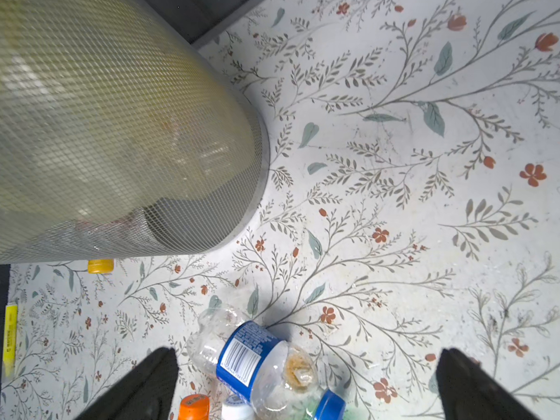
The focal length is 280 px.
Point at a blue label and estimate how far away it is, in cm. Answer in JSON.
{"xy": [252, 342], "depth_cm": 25.4}
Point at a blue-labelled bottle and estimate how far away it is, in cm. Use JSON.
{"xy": [265, 368], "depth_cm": 23.7}
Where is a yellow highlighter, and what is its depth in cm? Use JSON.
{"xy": [9, 333], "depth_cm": 52.5}
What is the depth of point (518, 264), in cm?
21.5
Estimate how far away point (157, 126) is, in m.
0.20
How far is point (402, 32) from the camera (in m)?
0.29
